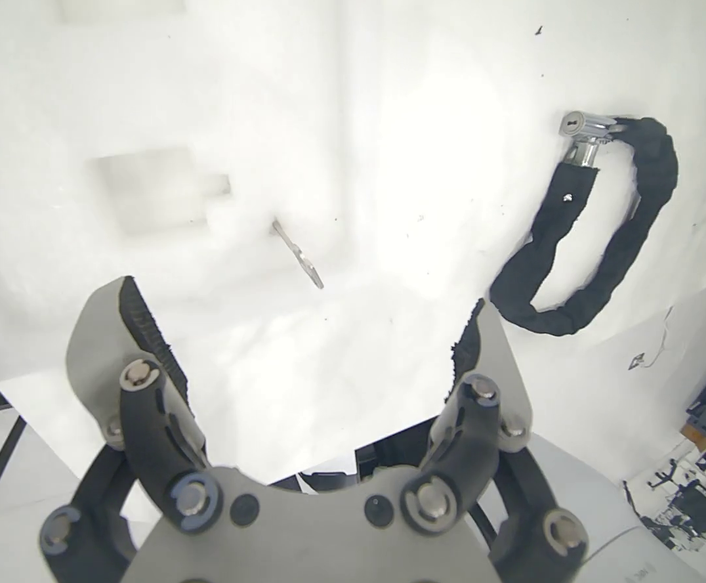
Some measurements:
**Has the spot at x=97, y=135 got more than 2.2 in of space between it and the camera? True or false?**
True.

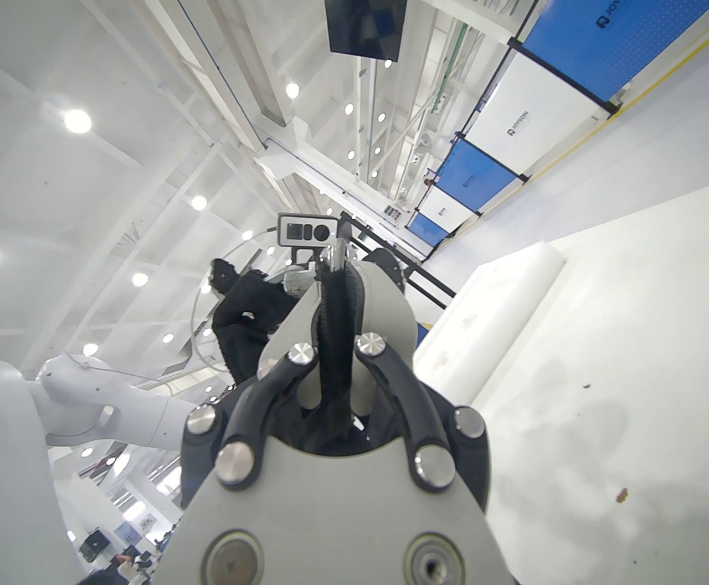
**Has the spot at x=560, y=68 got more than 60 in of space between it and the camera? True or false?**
True.

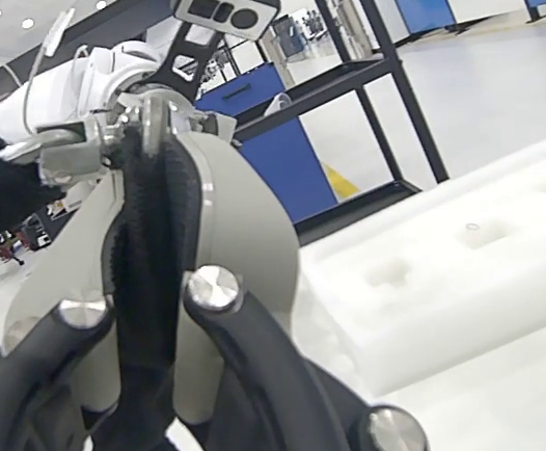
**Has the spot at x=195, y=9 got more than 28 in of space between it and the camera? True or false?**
False.

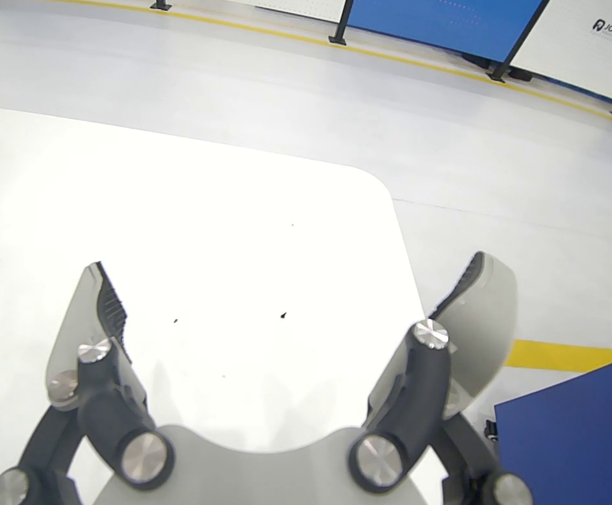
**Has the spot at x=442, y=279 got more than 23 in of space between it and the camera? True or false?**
True.

